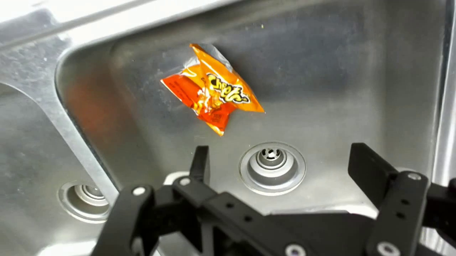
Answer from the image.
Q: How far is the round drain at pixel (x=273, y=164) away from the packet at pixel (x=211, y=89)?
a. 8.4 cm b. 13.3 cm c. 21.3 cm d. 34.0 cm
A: c
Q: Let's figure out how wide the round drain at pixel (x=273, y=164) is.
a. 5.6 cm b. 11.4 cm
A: b
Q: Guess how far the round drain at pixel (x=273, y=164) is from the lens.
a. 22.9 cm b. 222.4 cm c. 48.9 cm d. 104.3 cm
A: c
